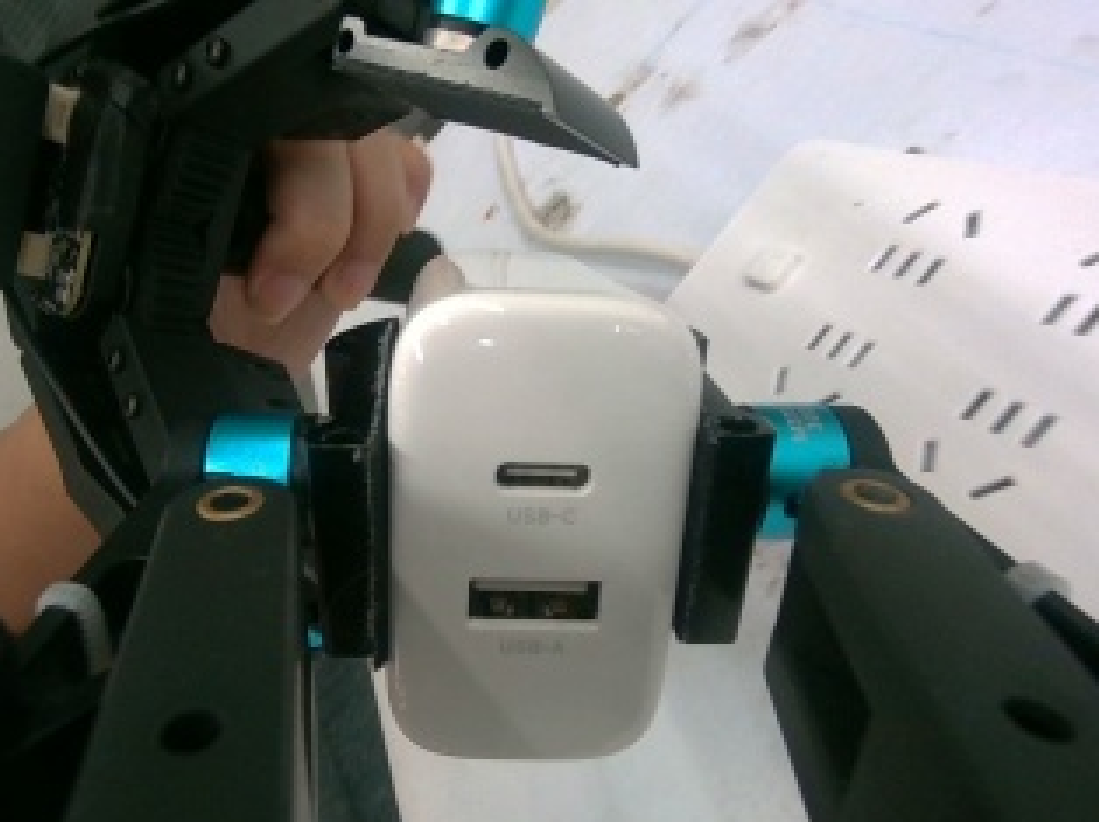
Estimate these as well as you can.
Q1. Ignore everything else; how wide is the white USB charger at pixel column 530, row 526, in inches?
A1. approx. 1.3 in

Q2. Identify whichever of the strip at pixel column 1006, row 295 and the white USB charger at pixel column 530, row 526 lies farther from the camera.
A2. the strip

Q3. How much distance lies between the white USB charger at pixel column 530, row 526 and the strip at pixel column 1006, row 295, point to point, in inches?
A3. approx. 5.6 in

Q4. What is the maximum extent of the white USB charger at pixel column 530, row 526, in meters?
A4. approx. 0.059 m

